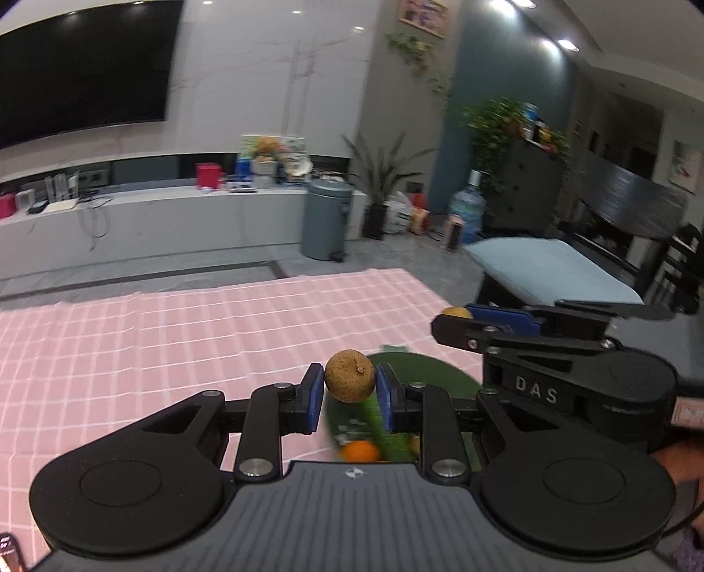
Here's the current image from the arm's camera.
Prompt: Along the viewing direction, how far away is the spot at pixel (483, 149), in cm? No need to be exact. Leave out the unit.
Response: 241

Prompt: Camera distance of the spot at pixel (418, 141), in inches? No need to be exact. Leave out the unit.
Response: 88

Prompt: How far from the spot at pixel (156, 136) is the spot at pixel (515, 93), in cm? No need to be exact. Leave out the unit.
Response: 295

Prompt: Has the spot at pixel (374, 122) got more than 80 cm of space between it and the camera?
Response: yes

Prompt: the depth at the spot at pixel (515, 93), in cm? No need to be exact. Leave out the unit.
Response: 239

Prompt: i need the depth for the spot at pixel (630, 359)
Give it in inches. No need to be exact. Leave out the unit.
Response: 4

